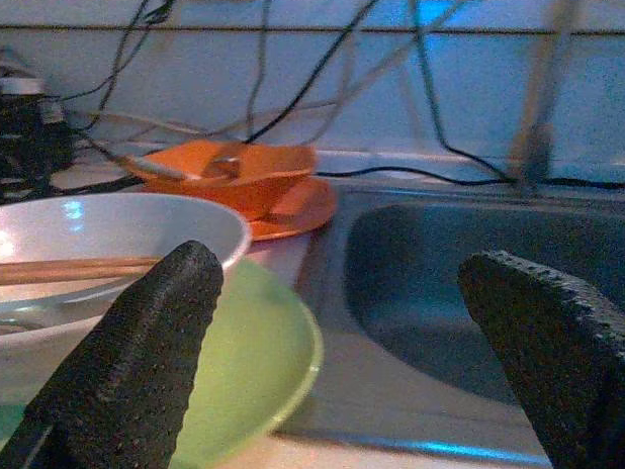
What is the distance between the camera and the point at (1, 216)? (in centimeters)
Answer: About 22.7 centimeters.
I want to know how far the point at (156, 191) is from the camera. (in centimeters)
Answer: About 35.9 centimeters.
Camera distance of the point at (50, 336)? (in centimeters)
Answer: About 12.4 centimeters.
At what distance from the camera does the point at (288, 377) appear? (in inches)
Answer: About 7.7 inches.
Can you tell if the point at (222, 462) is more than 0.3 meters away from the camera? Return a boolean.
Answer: False
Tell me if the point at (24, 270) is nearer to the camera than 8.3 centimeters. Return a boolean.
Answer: False
